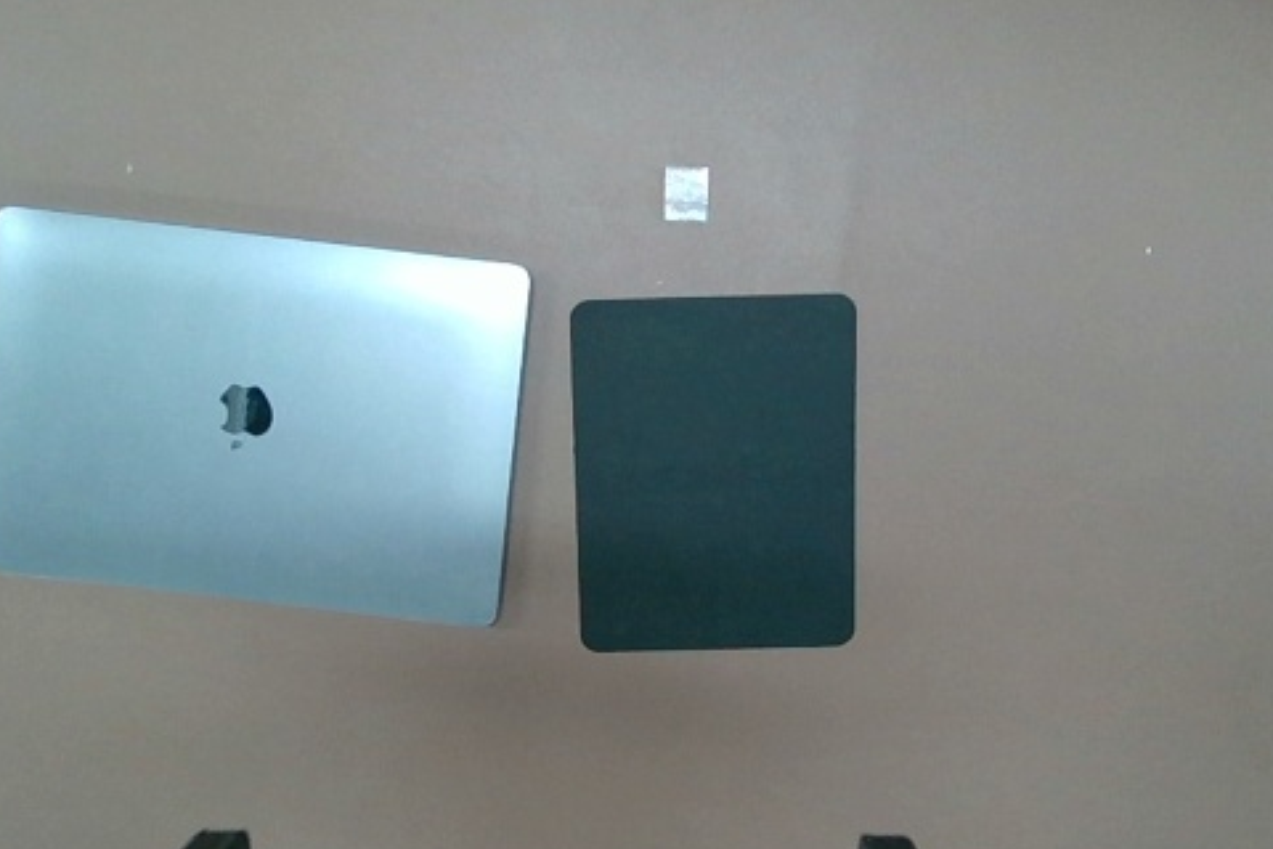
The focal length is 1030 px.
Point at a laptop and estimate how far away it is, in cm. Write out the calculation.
Position in the image: (250, 417)
Opposite edges: (226, 595), (267, 237)
Size in the image = √((267 − 226)² + (595 − 237)²) = 360 px
Physical size ≈ 20.9 cm
Depth = focal length × physical size / size in the image = 1030 × 20.9 / 360 = 59.8 cm
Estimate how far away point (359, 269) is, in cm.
57.4
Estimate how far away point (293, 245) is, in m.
0.572
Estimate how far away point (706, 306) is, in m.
0.588
